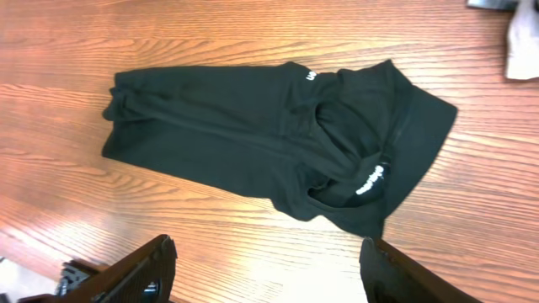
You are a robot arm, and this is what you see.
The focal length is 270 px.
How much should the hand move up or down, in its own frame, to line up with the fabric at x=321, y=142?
Down 8.7 centimetres
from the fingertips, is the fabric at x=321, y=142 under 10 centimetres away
No
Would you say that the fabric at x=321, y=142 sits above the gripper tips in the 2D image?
Yes
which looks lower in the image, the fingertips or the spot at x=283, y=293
The spot at x=283, y=293
